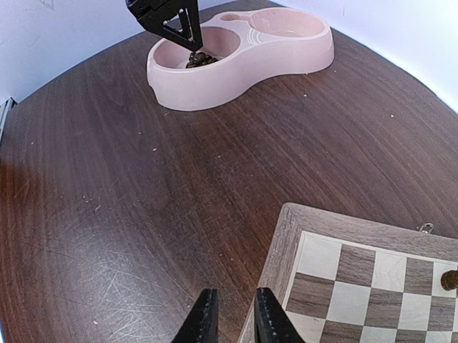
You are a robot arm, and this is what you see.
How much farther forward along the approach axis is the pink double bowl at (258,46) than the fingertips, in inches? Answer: 10.4
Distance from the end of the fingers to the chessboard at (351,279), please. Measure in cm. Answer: 10.9
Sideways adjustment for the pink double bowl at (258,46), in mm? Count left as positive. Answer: -31
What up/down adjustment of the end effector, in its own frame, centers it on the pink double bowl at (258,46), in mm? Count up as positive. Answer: 119
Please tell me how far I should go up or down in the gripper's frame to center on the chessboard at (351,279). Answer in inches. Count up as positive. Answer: -1.9
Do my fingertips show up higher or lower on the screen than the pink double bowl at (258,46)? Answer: lower
